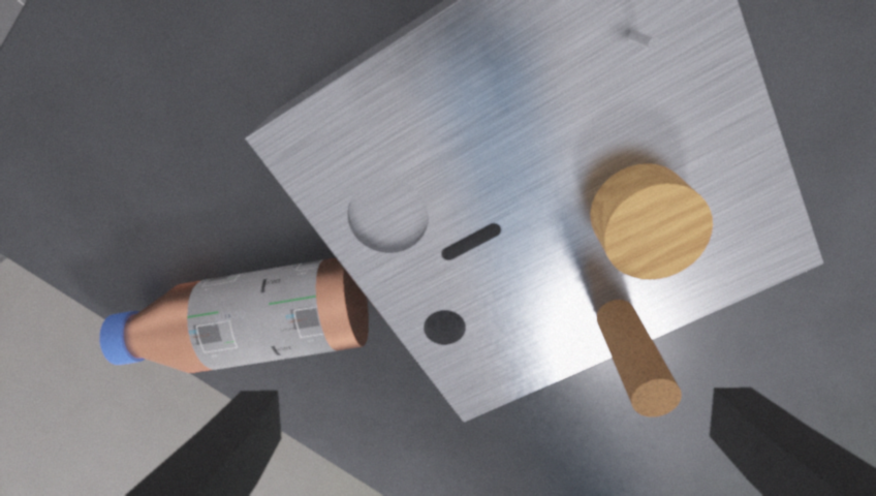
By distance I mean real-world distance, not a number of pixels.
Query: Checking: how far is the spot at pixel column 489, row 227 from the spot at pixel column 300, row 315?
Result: 0.109 meters
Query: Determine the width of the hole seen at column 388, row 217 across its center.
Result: 0.039 meters
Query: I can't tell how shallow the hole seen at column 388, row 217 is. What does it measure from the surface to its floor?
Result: 0.005 meters
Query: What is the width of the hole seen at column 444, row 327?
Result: 0.022 meters
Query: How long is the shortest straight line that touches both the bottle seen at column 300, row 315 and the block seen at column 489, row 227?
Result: 0.009 meters
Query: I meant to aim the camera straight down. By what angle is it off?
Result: 27°
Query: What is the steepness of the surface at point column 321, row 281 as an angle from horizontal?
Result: 62°
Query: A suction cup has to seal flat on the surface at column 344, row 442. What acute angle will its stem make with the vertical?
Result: 0°
